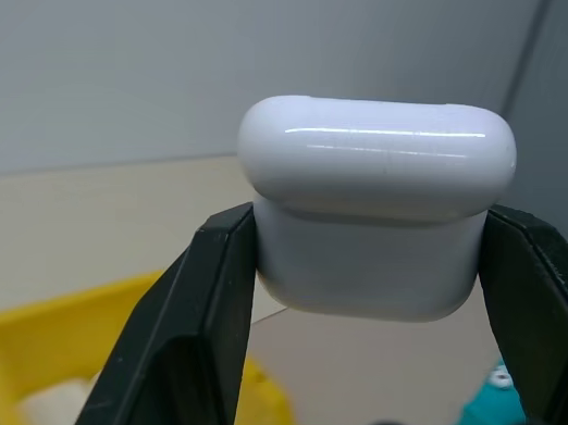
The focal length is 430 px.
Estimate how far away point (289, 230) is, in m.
0.087
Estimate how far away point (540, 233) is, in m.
0.077
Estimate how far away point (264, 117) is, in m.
0.078
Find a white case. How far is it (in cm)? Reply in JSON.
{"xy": [378, 209], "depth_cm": 7.9}
